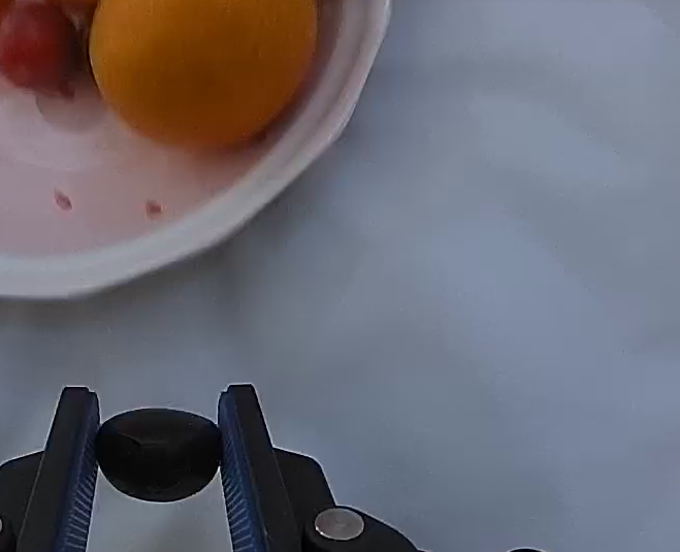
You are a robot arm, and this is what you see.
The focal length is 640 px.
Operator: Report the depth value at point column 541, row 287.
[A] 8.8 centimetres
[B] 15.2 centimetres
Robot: [B] 15.2 centimetres
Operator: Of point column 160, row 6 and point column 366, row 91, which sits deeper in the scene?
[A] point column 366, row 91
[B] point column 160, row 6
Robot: [A] point column 366, row 91
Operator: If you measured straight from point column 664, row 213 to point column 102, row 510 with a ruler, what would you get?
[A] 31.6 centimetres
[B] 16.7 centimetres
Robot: [B] 16.7 centimetres
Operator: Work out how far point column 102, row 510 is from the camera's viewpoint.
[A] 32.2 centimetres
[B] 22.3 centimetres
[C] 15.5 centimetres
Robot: [C] 15.5 centimetres
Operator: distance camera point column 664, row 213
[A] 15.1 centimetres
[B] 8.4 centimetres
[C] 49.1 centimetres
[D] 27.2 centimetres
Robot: [A] 15.1 centimetres
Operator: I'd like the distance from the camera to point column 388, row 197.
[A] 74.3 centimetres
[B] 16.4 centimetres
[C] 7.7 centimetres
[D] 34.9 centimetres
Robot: [B] 16.4 centimetres
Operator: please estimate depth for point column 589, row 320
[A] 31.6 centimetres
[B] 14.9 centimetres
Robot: [B] 14.9 centimetres
